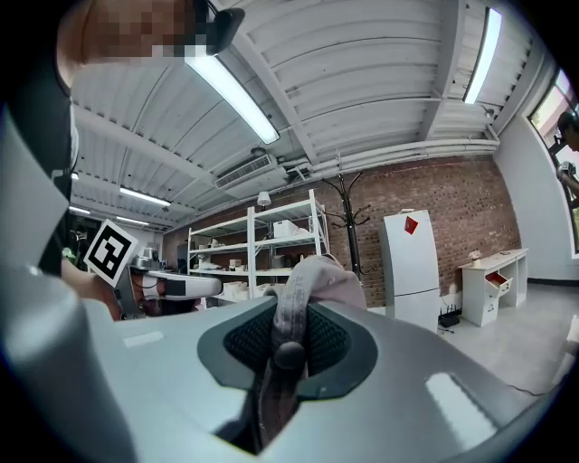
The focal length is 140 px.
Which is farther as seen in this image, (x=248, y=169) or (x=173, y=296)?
(x=248, y=169)

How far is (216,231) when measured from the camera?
259.5cm

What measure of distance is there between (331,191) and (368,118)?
120.6 cm

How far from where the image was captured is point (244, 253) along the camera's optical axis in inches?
103.59

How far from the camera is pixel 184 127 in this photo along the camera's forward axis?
1.25m

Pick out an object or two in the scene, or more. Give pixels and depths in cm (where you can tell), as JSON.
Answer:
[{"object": "small desk", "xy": [488, 282]}, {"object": "white cabinet", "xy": [410, 263], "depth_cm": 107.2}, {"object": "cap", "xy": [309, 278]}]

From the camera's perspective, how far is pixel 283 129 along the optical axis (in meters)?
1.40

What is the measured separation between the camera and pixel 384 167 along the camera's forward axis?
6.001 feet

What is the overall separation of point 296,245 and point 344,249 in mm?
755

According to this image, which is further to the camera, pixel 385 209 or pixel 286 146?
pixel 286 146

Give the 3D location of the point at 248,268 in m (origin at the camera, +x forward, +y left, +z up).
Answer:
(1.796, 0.593, -0.545)

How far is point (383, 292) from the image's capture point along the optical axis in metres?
1.57

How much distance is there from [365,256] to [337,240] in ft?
1.52

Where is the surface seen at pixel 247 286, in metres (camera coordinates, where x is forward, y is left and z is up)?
(2.105, 0.728, -0.955)

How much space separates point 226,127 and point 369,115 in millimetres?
1851

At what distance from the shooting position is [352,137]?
1.73 metres

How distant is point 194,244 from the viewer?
2861mm

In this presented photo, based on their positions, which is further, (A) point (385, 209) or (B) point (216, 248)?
(B) point (216, 248)
